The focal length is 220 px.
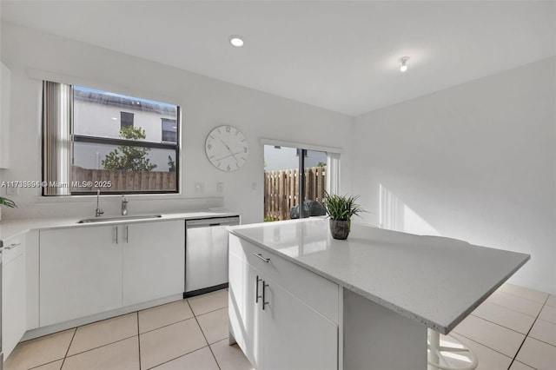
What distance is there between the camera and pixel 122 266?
2.00 metres

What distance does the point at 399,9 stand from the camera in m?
1.85

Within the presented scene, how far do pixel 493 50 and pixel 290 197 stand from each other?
124 inches

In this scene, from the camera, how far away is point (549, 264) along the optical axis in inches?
99.7

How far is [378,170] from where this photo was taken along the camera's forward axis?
4160 millimetres

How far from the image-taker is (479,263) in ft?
3.21

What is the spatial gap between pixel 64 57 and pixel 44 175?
1.17 meters

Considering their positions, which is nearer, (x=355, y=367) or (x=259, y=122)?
(x=355, y=367)

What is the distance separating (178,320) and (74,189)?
1.70 metres

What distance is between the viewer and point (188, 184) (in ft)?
9.24

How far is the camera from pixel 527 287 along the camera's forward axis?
2.68m

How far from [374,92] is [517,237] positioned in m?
2.63

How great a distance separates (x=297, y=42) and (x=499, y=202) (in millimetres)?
3158

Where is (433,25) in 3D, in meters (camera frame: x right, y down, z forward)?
(1.42, -1.45, 2.03)

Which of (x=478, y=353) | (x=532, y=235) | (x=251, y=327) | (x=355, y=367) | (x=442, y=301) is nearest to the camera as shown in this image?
(x=442, y=301)

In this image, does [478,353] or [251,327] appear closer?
[251,327]

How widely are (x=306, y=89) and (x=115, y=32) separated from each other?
2327mm

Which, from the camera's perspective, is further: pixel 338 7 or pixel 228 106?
pixel 228 106

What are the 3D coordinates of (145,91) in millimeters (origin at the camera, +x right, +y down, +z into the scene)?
(-1519, -1071, 2559)

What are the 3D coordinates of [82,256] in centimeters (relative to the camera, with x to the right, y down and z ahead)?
(-161, 59, 184)

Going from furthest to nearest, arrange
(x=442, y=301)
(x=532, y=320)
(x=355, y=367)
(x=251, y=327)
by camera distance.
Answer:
(x=532, y=320)
(x=251, y=327)
(x=355, y=367)
(x=442, y=301)

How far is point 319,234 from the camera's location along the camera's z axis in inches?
58.8

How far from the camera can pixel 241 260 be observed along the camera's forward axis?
4.87 feet
